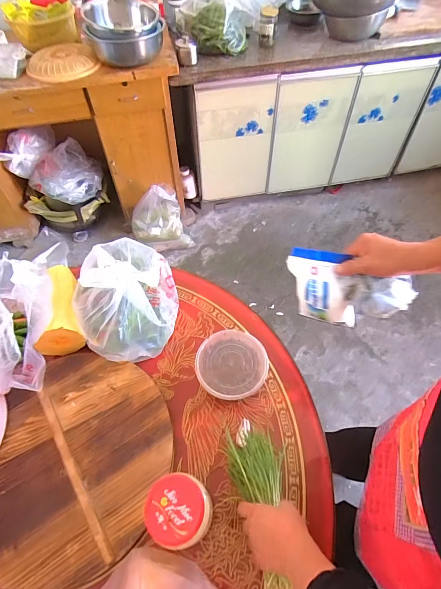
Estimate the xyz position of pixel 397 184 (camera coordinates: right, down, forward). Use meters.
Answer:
(1.071, -0.665, 2.043)

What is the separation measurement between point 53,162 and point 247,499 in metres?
1.57

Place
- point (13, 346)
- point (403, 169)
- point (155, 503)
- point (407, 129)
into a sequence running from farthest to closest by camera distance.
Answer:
point (403, 169) > point (407, 129) > point (13, 346) > point (155, 503)

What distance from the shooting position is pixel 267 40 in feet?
4.42

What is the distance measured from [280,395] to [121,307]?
0.39m

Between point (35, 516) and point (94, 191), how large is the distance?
4.528ft

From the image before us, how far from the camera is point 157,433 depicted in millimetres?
648

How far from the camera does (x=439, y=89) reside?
1.60 m

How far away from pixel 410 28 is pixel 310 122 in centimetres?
50.9

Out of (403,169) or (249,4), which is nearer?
(249,4)

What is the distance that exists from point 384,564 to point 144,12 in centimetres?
162.8

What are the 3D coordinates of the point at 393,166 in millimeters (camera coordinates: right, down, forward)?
(991, -736, 1931)

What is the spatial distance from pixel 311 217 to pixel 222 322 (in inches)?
51.71

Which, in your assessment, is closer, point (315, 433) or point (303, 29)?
point (315, 433)

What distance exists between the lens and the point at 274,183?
1.84 m

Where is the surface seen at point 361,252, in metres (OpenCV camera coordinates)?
(0.211, -0.064, 0.509)

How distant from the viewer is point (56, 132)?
61.86 inches

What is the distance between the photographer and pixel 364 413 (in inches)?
50.45

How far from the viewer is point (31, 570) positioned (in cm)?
54.7

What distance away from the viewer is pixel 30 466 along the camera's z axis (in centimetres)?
62.6

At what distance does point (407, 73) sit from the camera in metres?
1.47

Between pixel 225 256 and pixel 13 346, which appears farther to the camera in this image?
pixel 225 256

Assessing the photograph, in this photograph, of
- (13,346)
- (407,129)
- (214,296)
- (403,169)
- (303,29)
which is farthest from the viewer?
(403,169)
